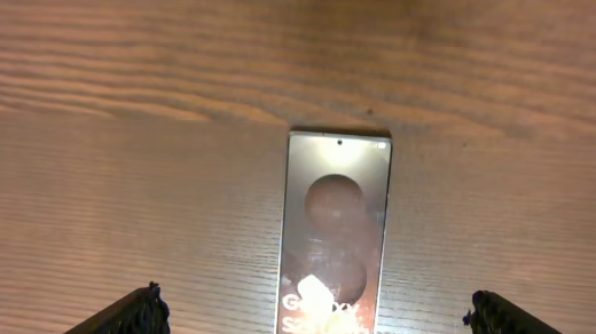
1. Give me the depth of the spot at (347, 323). Use cm.
27.6 centimetres.
2. Give me the depth of the spot at (276, 317). Use cm.
28.7 centimetres.
3. Give me the depth of the spot at (415, 235). Use cm.
27.6 centimetres.
4. Give me the depth of the spot at (77, 89). Use cm.
30.1 centimetres.
